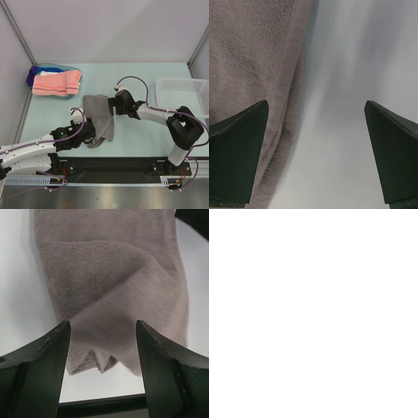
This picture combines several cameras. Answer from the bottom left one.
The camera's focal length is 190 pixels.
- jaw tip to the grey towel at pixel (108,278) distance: 3.3 inches.
